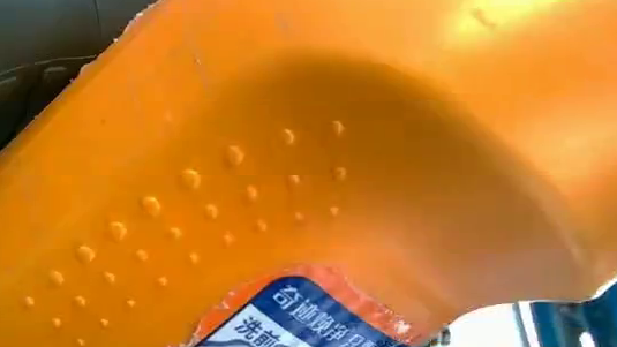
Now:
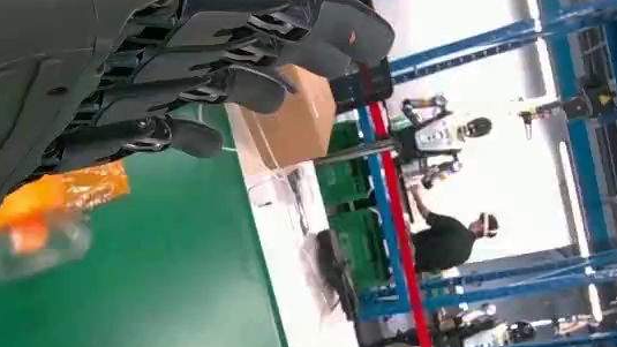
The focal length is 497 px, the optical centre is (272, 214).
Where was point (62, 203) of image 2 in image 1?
out of view
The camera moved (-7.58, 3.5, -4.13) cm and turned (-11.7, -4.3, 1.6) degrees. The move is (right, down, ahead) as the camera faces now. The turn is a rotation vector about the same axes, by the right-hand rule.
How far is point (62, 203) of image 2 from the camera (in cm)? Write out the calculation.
Match in image 1: out of view, so can't triangulate
Depth by eye ≈ 41.5 cm
